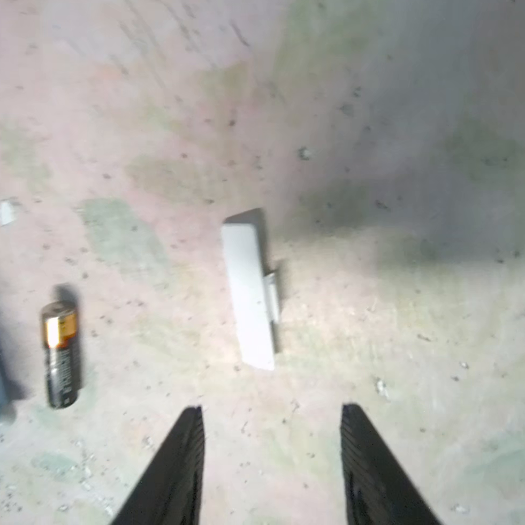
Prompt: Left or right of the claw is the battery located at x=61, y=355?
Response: Left, that's it.

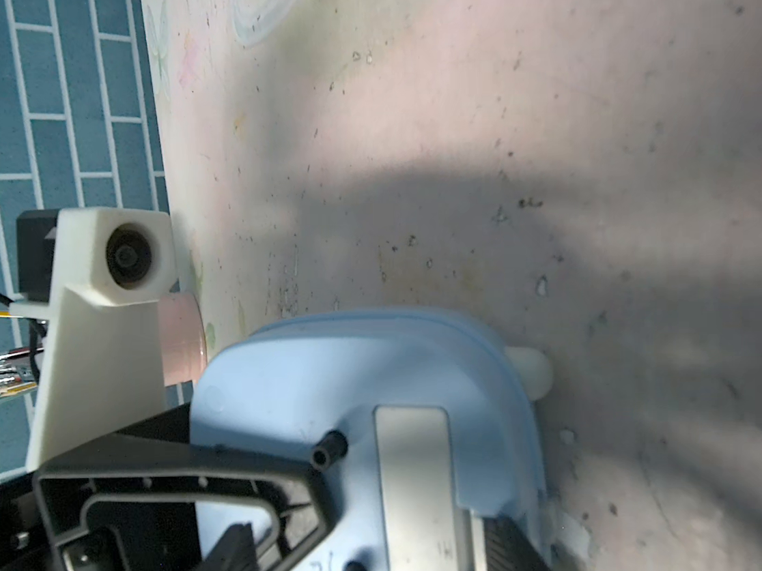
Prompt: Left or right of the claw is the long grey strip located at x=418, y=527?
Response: Right, that's it.

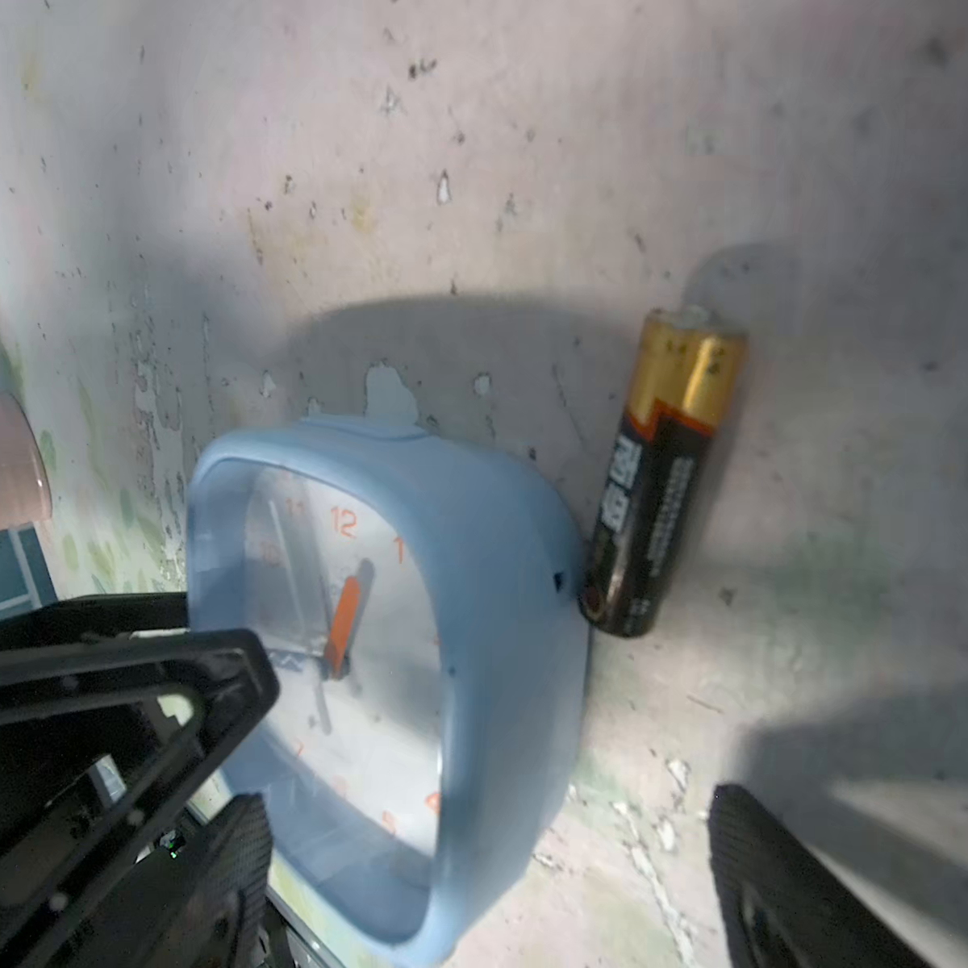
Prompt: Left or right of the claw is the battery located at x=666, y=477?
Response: Right, that's it.

